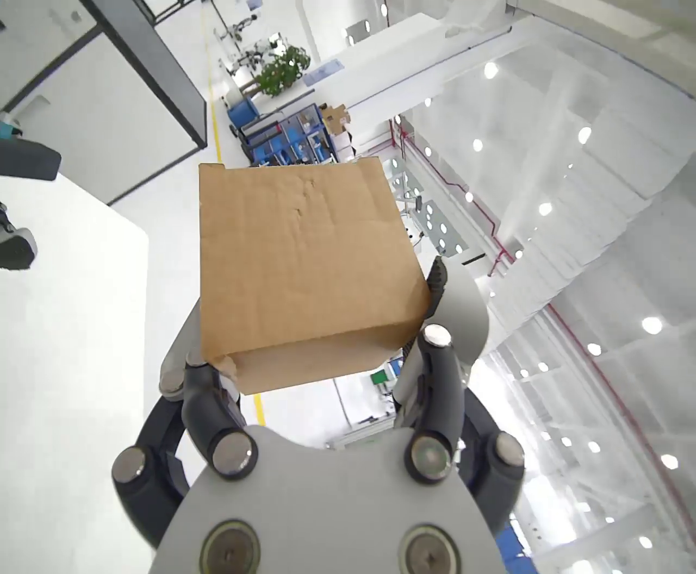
how much further back is the spot at pixel (279, 158) compared to the spot at pixel (324, 395)
Answer:
approximately 1.73 metres
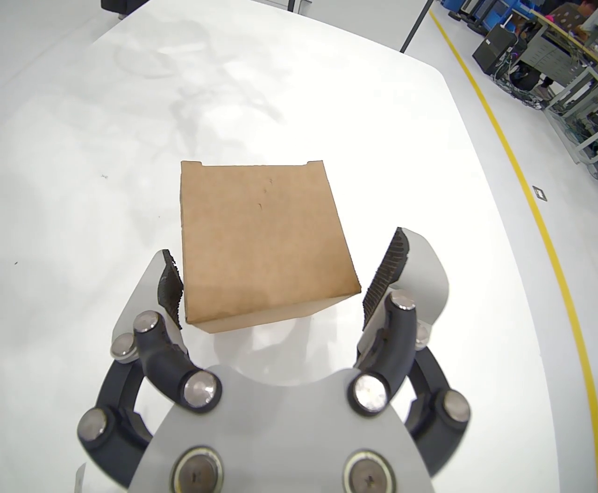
how much further back is the spot at pixel (301, 120) compared to the spot at pixel (343, 338)
Answer:
approximately 0.11 metres
